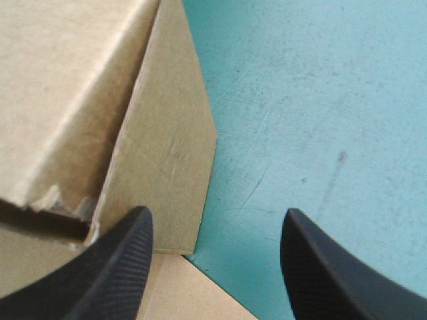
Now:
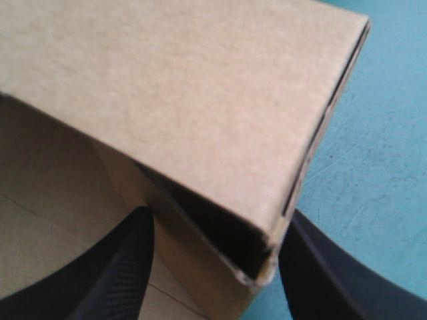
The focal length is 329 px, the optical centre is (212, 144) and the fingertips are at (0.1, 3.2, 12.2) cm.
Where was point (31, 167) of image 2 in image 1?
out of view
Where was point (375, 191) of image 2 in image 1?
[278, 95]
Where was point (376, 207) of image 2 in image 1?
[280, 108]
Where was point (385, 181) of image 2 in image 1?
[287, 83]
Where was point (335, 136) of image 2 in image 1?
[239, 50]
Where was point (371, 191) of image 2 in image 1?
[275, 95]
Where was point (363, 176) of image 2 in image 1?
[268, 83]
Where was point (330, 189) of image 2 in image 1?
[240, 101]
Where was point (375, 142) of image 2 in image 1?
[276, 48]
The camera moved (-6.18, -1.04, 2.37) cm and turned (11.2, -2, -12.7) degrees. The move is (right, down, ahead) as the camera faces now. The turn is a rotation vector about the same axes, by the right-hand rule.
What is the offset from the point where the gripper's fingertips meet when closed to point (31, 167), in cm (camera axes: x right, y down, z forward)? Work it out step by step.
Same point in image 1: out of view, so can't triangulate
Estimated depth: about 29.3 cm
Right of the camera: about -15.9 cm
Down from the camera: about 2.0 cm
From the fingertips = (right, down, depth) - fingertips = (-15.9, 2.0, 29.3) - (0.1, 3.2, 12.2) = (-16.0, -1.2, 17.1) cm
Would the fingertips close on that exact spot? no
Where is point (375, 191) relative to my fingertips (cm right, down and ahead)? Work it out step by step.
Same point in image 1: (278, 95)
Lens distortion: small
Corrected for the turn = (278, 95) rotated by (-11.2, 2, 12.7) degrees = (292, 176)
Parallax in x = 292 - 375 = -83 px
Pixels from centre = 292 - 212 = 80 px
Depth = (focal length * move right - pixels from centre * move ahead) / parallax = (329 * (-6.18) - 80 * 2.37) / (-83) = (-2033.22 - 189.6) / (-83) = -2222.82 / (-83) = 26.8 cm
Right of the camera = (x - centre x) * depth / focal length = (375 - 212) * 26.8 / 329 = 13.3 cm
Down from the camera = (y - centre y) * depth / focal length = (191 - 144) * 26.8 / 329 = 3.8 cm
From the fingertips = (right, down, depth) - fingertips = (13.3, 3.8, 26.8) - (0.1, 3.2, 12.2) = (13.2, 0.6, 14.6) cm
Would the fingertips close on that exact spot? no
